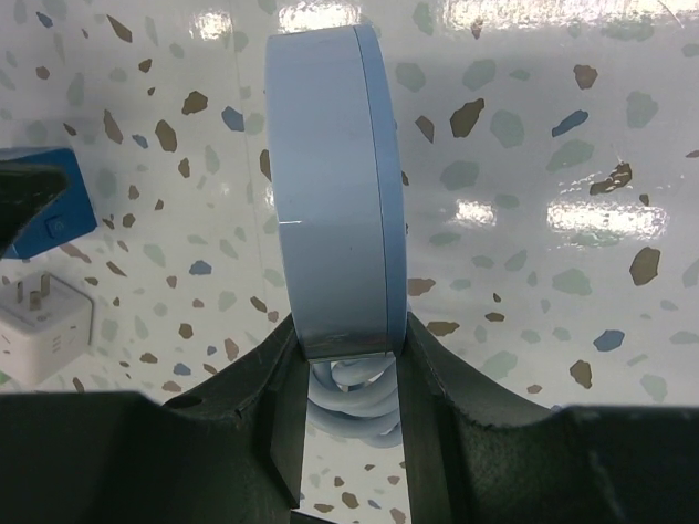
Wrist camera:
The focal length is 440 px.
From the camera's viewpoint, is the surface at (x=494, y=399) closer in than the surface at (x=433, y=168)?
Yep.
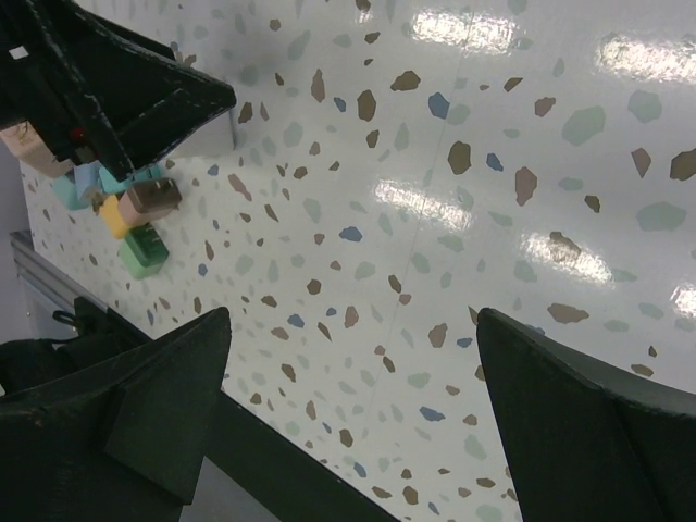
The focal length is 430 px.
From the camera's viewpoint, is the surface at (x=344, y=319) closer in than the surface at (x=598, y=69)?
Nope.
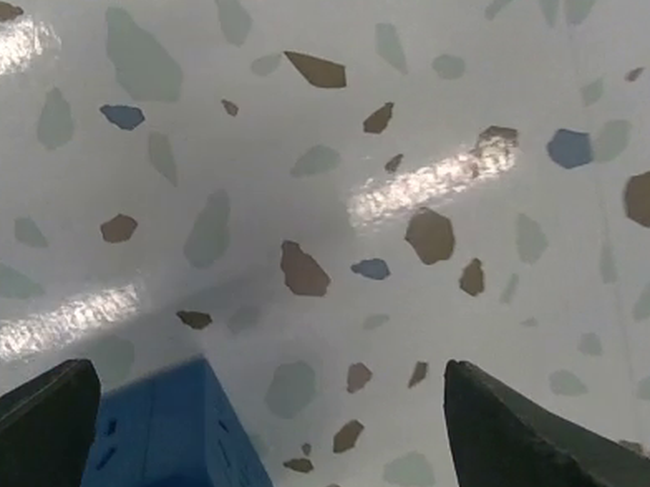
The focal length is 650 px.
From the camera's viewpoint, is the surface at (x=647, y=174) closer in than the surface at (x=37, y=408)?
Nope.
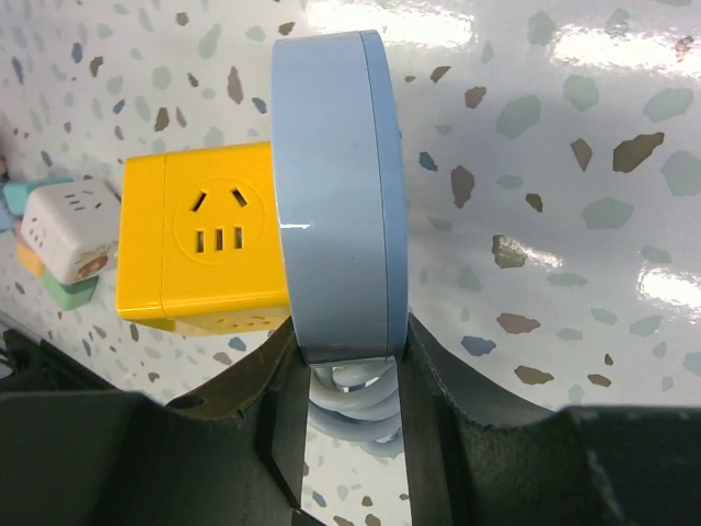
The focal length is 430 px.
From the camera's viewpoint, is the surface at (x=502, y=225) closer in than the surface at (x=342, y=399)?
Nope.
